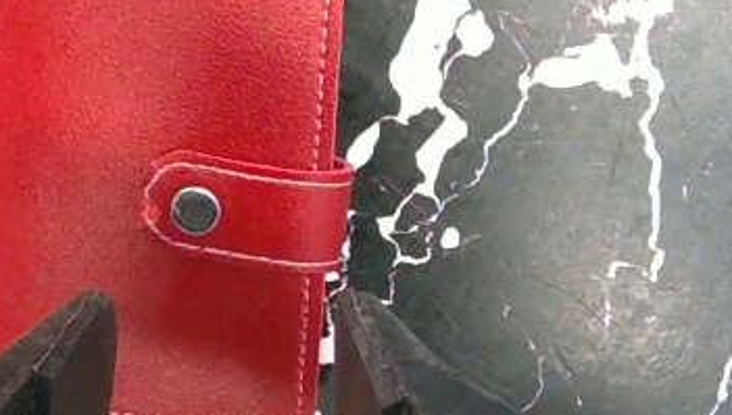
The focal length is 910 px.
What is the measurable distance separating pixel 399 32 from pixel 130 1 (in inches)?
2.16

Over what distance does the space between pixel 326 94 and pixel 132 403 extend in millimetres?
78

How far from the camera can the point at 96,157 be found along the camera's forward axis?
6.91 inches

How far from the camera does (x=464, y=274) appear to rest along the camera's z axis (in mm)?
201

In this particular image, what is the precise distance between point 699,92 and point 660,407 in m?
0.070

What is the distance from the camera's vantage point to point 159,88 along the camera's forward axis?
0.171 meters

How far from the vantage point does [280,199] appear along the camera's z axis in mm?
174

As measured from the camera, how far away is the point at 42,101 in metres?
0.173

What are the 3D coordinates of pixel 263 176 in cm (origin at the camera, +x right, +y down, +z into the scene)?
(-2.0, -0.6, 17.3)

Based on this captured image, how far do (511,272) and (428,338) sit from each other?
0.94 inches

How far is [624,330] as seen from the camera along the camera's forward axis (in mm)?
202

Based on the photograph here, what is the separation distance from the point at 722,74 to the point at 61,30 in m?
0.130

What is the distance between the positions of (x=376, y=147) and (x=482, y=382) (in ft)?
0.194

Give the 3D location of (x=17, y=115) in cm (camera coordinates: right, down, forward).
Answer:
(-7.0, -1.8, 17.5)

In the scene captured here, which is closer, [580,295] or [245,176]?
[245,176]

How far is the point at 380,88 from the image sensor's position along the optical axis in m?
0.190

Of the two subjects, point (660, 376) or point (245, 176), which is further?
point (660, 376)

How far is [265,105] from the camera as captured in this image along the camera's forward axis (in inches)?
6.75

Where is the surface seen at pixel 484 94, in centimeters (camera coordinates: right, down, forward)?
(2.4, -2.3, 18.9)

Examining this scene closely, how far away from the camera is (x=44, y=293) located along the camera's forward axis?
18.6 cm

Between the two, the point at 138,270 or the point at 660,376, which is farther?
the point at 660,376
